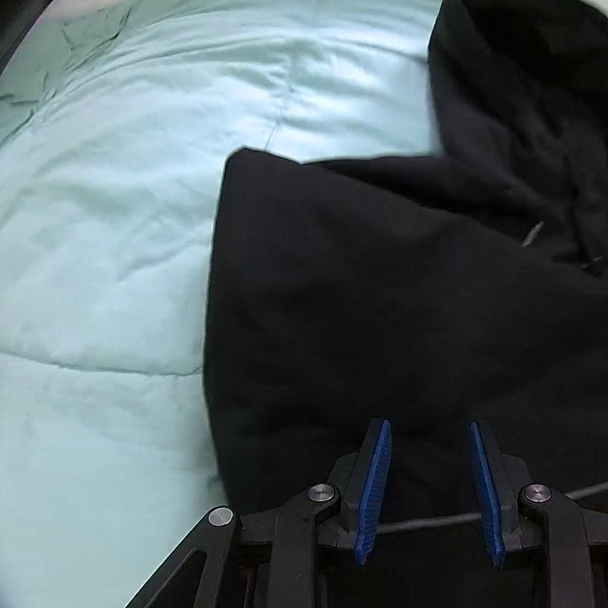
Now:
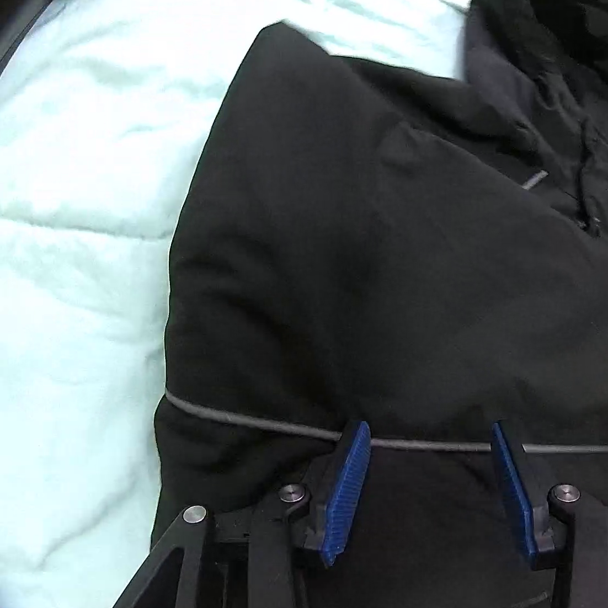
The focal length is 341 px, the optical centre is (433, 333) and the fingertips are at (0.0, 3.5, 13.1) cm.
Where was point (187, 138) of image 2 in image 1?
[192, 268]
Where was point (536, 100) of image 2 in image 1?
[516, 150]
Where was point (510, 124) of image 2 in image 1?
[496, 190]
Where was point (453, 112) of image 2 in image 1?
[437, 191]
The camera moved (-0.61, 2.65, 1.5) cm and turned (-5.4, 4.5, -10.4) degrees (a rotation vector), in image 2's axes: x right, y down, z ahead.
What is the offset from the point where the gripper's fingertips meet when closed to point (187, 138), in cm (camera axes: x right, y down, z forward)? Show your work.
In image 1: (192, 268)
Lens distortion: too large to triangulate
Depth ≈ 11.4 cm
Right of the camera ≈ -12.1 cm
Down from the camera ≈ -9.7 cm
From the fingertips = (right, down, depth) - fingertips = (-12.1, -9.7, 11.4) - (0.0, 3.5, 13.1) = (-12.1, -13.2, -1.7) cm
Is that point where the fingertips would close? no
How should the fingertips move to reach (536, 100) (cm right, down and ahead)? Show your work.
In image 1: (516, 150)
Lens distortion: too large to triangulate
Depth ≈ 21.0 cm
Right of the camera ≈ 8.0 cm
Down from the camera ≈ -18.1 cm
From the fingertips = (right, down, depth) - fingertips = (8.0, -18.1, 21.0) - (0.0, 3.5, 13.1) = (8.0, -21.6, 7.9) cm
Is that point where the fingertips would close? no
